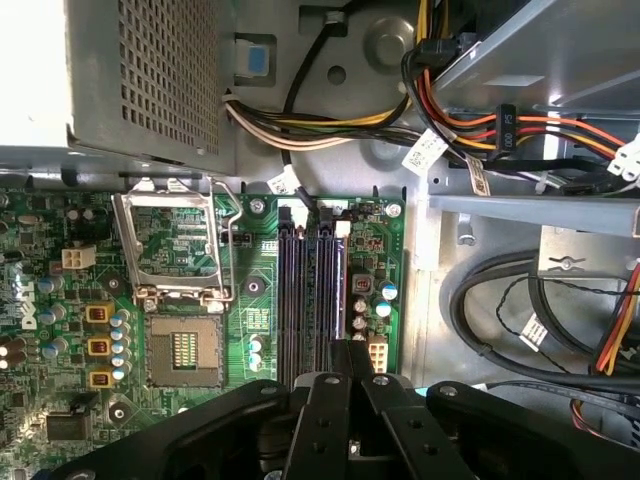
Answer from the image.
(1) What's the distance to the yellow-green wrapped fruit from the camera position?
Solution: Not in this picture
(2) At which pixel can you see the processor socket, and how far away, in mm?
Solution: (185, 350), 216 mm
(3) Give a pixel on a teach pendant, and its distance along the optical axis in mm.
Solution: No teach pendant visible
